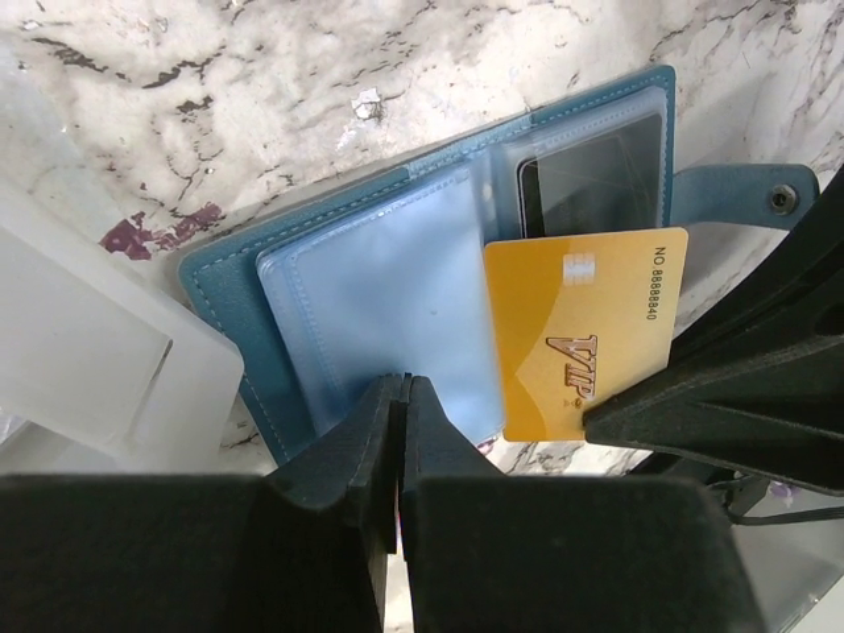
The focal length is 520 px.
> Camera-wise, the yellow card @ [580, 330] or the card holder @ [238, 285], which is closer?
the card holder
> Jaw opening for the yellow card @ [580, 330], in mm?
53 millimeters
